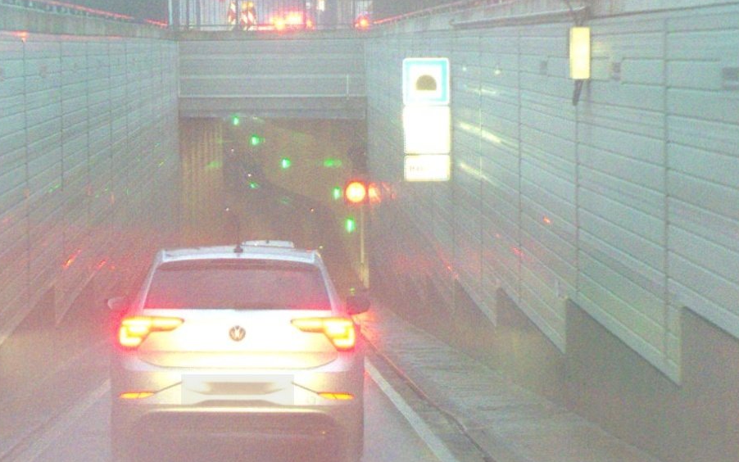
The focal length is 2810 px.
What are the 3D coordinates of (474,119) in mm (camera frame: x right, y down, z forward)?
(1389, -1472, 37189)

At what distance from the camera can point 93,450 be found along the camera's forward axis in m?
17.7

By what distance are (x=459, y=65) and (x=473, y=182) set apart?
1551 millimetres

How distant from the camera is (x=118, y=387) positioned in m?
17.8

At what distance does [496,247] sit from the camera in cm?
3731

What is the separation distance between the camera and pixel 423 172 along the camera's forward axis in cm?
3732

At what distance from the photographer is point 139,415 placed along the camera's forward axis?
57.8ft

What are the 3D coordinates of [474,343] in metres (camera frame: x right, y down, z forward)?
(1.39, 1.49, 37.33)

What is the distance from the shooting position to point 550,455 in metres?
37.2

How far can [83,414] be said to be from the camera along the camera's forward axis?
17.6m

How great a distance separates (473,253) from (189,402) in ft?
65.2

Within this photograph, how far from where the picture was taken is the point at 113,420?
57.5ft

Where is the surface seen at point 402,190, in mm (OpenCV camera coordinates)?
(440, -538, 37343)

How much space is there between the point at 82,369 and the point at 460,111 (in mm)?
20033

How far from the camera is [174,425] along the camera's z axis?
1770 centimetres
